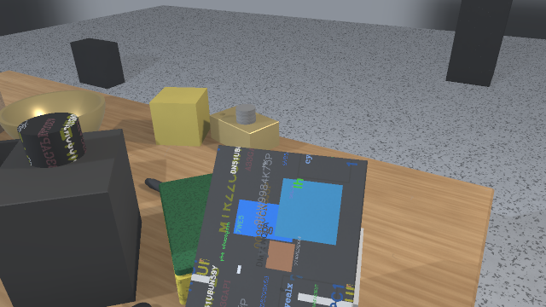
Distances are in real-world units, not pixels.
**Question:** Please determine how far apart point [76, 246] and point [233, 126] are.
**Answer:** 21 cm

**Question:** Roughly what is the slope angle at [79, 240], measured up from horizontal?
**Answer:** 90°

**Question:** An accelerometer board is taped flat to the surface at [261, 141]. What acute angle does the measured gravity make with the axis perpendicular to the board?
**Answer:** 90°

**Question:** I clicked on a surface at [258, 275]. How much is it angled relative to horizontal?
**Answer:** 46°

